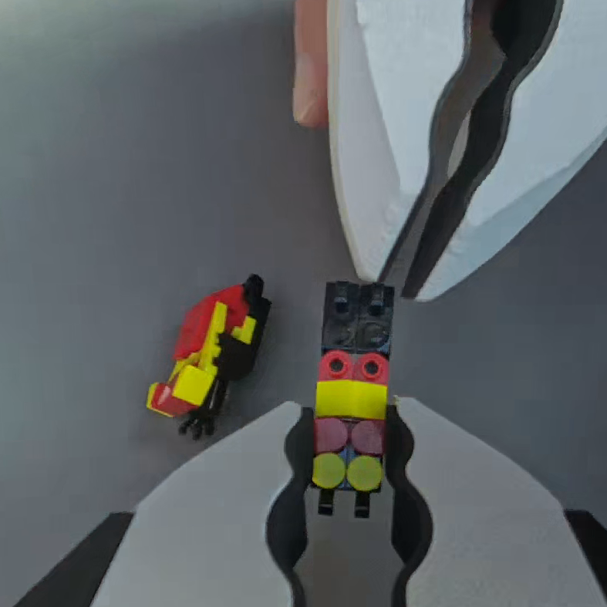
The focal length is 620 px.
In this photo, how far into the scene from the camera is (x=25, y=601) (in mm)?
76

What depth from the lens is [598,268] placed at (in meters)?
0.22

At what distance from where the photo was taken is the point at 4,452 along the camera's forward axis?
18.5 cm

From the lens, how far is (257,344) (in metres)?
0.19

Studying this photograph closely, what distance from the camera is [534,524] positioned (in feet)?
0.28
